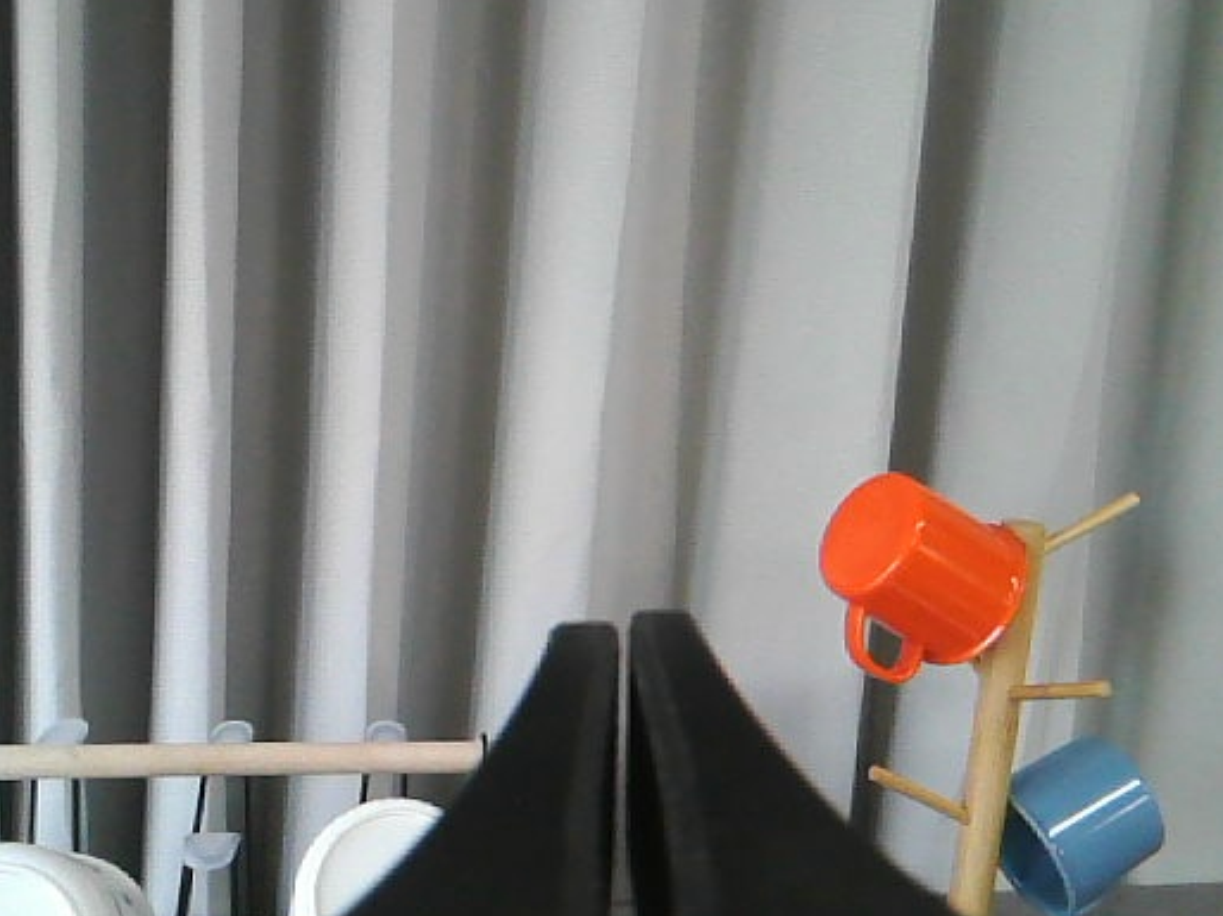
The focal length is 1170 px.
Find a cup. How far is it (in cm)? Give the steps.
Location: (912, 562)
Edge pixels: (825, 542), (1000, 632)
Span in pixels = sqrt((1000 - 825)^2 + (632 - 542)^2) = 197 px
Physical span ≈ 8.7 cm
Distance from the camera = focal length * physical span / span in pixels = 1170 * 8.7 / 197 = 51.7 cm
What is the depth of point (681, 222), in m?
0.679
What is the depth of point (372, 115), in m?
0.594
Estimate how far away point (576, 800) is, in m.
0.079
